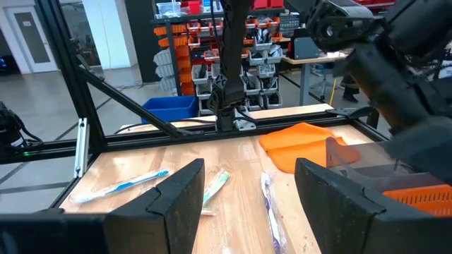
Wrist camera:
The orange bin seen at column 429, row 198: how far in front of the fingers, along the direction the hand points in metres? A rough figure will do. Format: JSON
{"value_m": 0.18}
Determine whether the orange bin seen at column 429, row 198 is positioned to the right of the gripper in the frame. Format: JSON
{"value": true}
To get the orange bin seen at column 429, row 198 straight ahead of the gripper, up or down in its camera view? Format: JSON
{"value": "down"}
